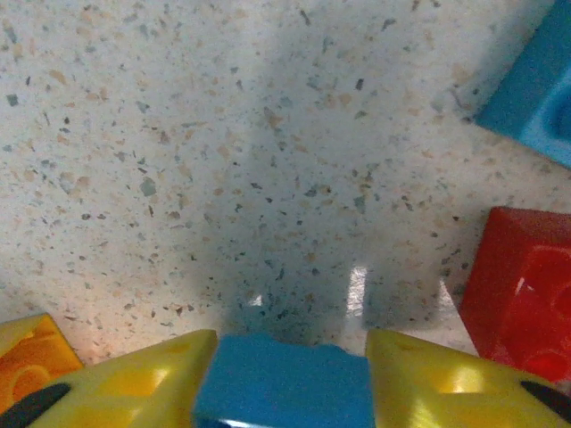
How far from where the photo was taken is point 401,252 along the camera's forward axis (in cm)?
8.8

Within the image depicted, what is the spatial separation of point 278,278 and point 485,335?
51 millimetres

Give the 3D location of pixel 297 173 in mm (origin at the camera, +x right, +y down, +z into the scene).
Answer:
(3, -11, 84)

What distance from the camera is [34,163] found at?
3.65 inches

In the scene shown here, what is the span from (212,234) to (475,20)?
7.5 centimetres

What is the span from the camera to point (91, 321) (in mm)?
113

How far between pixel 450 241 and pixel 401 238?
0.012 metres

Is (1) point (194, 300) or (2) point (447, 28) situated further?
(1) point (194, 300)

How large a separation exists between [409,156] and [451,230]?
21 millimetres

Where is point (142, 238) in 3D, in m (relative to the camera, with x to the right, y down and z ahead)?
(-0.040, 0.006, 0.097)

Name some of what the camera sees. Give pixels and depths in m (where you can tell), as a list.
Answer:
- red brick [526, 294]: 0.067 m
- blue brick [285, 388]

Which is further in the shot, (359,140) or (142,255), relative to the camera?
(142,255)

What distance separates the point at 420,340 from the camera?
0.082 metres

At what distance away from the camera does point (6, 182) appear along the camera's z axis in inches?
3.79

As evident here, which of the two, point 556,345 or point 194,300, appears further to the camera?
point 194,300

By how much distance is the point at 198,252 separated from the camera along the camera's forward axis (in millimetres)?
97

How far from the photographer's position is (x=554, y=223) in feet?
0.240

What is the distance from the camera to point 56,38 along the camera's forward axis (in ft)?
0.259
